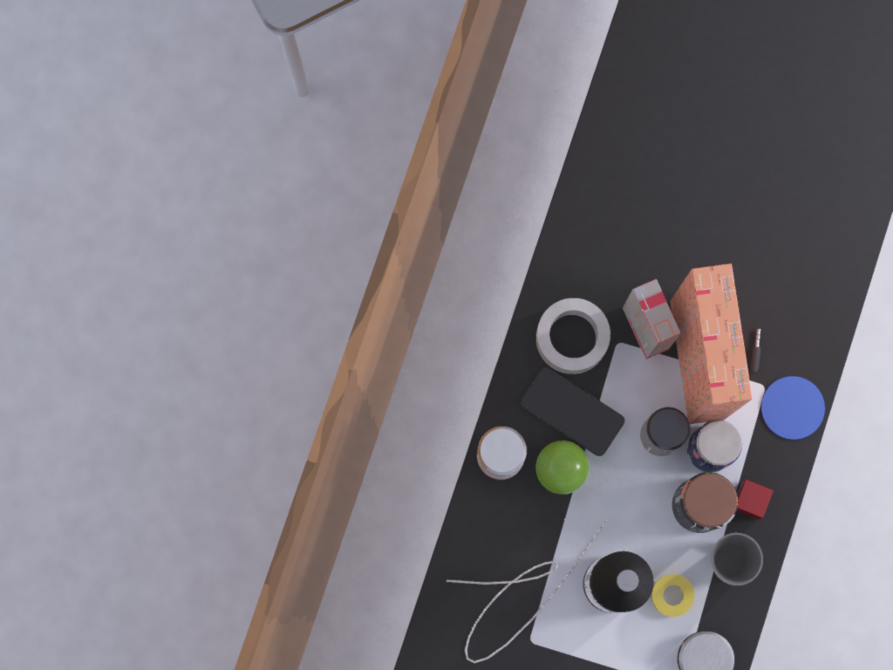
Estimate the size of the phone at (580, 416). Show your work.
Physical size: about 15.5 cm
Edge pixels: (531, 384), (613, 438)
Apparent size = sqrt((613 - 531)^2 + (438 - 384)^2) = 98 px
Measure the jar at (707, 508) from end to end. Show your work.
Physical size: about 8.4 cm
Edge pixels: (692, 477), (717, 528)
Apparent size = sqrt((717 - 692)^2 + (528 - 477)^2) = 57 px
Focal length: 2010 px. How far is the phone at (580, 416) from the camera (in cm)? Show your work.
Depth = focal length * physical size / apparent size = 2010 * 15.5 / 98 = 317.9 cm
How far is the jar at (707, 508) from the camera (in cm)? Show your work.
Depth = focal length * physical size / apparent size = 2010 * 8.4 / 57 = 296.2 cm
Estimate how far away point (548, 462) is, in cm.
309.5
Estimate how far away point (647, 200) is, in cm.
322.3
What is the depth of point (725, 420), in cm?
307.1
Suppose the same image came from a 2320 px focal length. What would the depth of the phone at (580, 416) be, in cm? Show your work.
Depth = focal length * physical size / apparent size = 2320 * 15.5 / 98 = 366.9 cm
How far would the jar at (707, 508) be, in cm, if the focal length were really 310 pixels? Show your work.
Depth = focal length * physical size / apparent size = 310 * 8.4 / 57 = 45.7 cm
